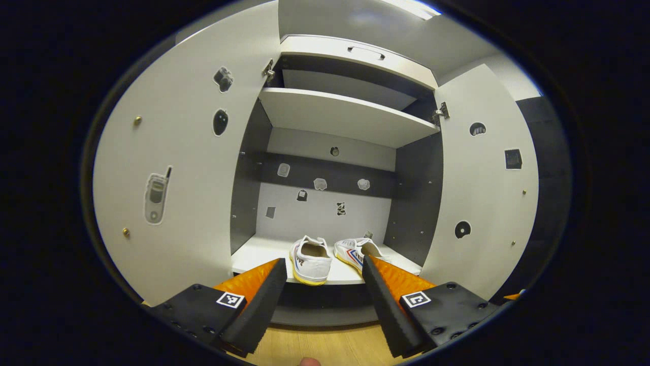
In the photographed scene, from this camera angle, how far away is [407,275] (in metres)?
0.10

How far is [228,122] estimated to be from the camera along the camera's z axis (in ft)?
0.67

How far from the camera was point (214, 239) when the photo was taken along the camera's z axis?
20.4 centimetres

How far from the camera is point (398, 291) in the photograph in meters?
0.08

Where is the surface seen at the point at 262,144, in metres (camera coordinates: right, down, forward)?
(-0.195, -0.146, 0.474)

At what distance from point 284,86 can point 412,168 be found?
0.56 meters

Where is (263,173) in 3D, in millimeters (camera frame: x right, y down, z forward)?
(-211, -48, 533)

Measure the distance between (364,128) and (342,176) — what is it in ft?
0.67

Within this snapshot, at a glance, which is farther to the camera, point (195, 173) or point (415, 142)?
point (415, 142)

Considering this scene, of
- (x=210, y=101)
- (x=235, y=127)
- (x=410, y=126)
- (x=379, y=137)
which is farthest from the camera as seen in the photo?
(x=379, y=137)

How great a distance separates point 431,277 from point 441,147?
1.263 feet

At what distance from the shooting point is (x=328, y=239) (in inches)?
22.20

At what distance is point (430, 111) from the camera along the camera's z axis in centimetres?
36.3

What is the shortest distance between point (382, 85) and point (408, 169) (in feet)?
1.08

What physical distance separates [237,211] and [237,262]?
14.1 cm

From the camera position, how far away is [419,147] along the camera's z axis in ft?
1.44

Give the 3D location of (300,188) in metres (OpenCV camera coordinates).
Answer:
(-0.080, 0.014, 0.551)

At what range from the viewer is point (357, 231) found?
576 millimetres

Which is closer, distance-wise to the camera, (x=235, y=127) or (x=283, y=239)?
(x=235, y=127)

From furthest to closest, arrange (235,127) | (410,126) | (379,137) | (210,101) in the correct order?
1. (379,137)
2. (410,126)
3. (235,127)
4. (210,101)

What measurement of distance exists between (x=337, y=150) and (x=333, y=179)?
0.12 meters

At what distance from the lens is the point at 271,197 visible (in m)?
0.54

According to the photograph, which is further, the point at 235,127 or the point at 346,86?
the point at 346,86
